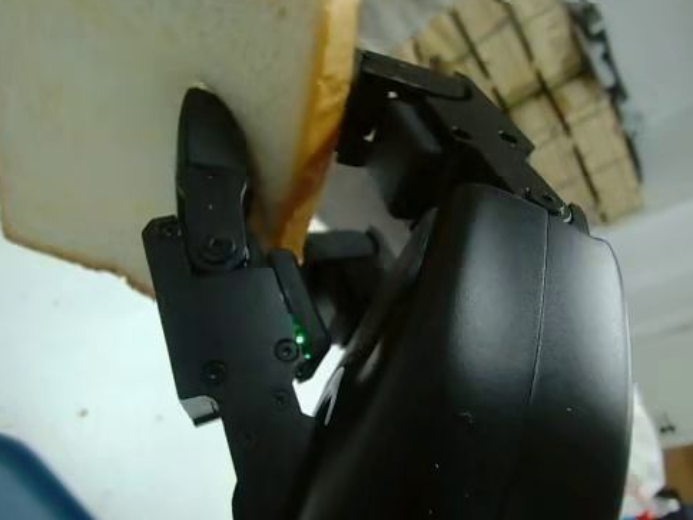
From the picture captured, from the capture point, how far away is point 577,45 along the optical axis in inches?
101.11

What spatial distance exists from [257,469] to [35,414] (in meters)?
0.24

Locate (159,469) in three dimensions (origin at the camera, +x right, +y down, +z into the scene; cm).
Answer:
(-12.5, 13.9, 27.4)

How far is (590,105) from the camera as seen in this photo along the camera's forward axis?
8.849 ft

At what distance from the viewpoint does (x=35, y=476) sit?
0.707ft

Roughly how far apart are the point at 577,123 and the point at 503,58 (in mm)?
616

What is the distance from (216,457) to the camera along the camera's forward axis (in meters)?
0.31

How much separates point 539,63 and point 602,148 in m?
0.67

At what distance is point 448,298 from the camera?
0.06m

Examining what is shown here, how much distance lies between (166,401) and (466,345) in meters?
0.29

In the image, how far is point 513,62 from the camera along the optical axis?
8.693 ft

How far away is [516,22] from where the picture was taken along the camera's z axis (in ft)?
8.38

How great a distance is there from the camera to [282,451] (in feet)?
0.22

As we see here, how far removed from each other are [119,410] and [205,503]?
90 millimetres

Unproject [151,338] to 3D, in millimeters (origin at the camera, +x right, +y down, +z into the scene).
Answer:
(-145, 59, 312)

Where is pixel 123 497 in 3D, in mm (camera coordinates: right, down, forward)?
(-136, 145, 249)

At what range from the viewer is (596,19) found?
99.94 inches
